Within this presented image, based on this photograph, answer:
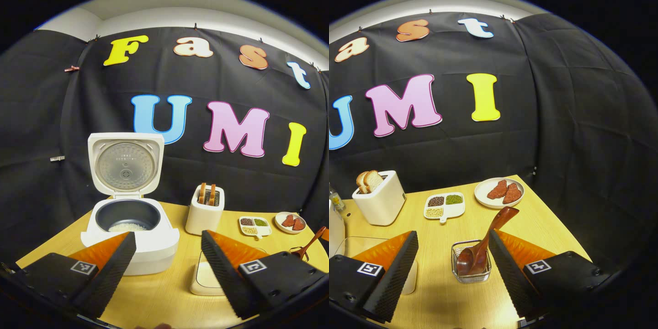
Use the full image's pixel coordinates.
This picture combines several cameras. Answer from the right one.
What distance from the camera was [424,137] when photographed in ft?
2.12

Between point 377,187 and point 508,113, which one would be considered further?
point 508,113

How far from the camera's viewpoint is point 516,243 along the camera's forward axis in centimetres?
11.1

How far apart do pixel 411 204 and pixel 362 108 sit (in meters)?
0.59

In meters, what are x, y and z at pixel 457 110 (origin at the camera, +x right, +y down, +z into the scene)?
(-0.166, -0.308, 0.673)

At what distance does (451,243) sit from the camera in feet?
1.15

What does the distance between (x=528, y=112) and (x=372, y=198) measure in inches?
36.74

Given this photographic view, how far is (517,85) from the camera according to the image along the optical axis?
2.522 feet

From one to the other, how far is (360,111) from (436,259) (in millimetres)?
785

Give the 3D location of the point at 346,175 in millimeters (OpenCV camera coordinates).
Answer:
(-779, 69, 497)

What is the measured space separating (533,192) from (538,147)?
1.649 ft

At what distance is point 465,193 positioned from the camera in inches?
24.02

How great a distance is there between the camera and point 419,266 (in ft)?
0.83

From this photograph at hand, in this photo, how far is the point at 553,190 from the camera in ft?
3.05

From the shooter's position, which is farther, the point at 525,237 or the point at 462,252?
the point at 525,237

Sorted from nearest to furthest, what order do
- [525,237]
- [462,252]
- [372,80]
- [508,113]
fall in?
[462,252] < [525,237] < [372,80] < [508,113]

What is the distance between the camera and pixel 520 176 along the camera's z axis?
99.0cm

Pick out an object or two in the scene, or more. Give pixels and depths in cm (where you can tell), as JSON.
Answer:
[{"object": "small bottle", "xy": [335, 198], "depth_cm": 35.6}, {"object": "wooden spoon", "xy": [486, 242]}, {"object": "wire chopstick holder", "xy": [471, 267]}, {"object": "white toaster", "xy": [378, 200], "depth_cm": 35.1}, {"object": "wooden table", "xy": [442, 301]}]
